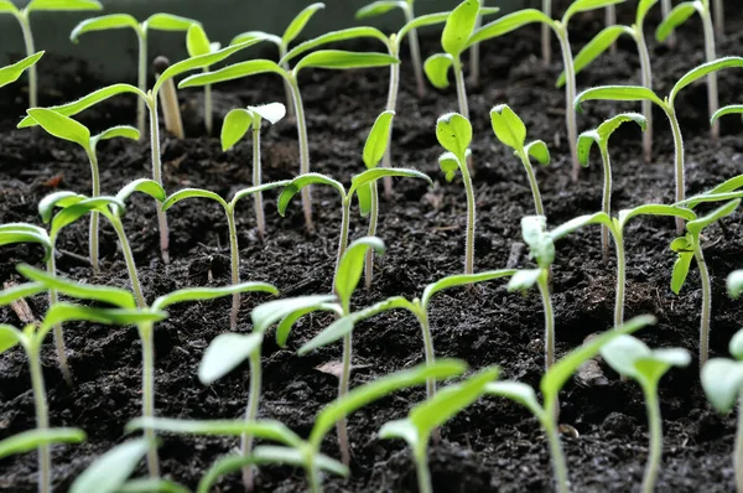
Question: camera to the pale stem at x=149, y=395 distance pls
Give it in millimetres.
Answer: 249 millimetres.

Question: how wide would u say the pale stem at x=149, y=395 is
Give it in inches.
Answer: 0.1 inches.

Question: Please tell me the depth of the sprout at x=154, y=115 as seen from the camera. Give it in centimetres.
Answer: 33.7 centimetres.

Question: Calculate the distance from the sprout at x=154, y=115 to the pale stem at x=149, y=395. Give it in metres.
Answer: 0.110 metres.

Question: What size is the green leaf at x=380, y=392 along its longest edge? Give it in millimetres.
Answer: 29 millimetres.

